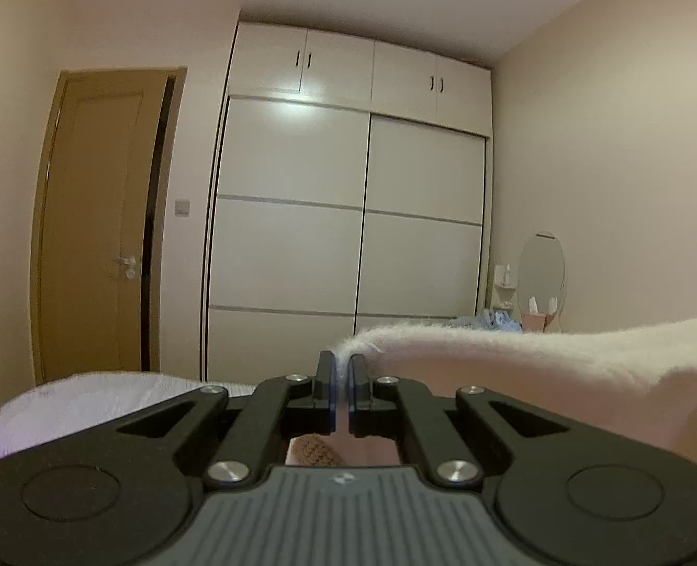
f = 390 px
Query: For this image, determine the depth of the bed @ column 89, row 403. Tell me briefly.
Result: The range from the camera to the bed @ column 89, row 403 is 86.9 cm.
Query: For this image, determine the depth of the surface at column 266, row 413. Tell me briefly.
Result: The range from the camera to the surface at column 266, row 413 is 8.8 cm.
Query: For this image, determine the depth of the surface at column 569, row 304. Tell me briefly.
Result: The range from the camera to the surface at column 569, row 304 is 176.5 cm.
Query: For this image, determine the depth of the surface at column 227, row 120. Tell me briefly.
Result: The range from the camera to the surface at column 227, row 120 is 211.0 cm.
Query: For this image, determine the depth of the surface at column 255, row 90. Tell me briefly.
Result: The range from the camera to the surface at column 255, row 90 is 215.1 cm.
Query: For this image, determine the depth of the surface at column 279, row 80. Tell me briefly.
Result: The range from the camera to the surface at column 279, row 80 is 218.6 cm.
